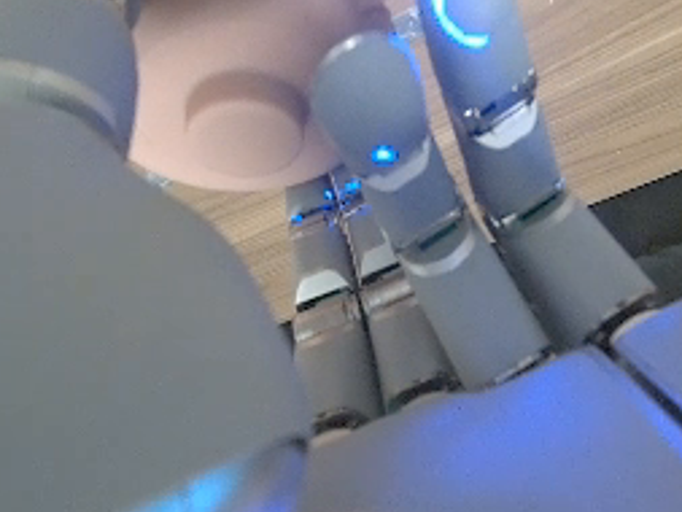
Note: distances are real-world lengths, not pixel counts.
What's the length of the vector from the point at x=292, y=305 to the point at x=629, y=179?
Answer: 31.3 centimetres or so.
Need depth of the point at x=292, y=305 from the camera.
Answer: It's roughly 57.6 centimetres from the lens.
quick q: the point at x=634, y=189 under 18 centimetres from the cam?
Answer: No.
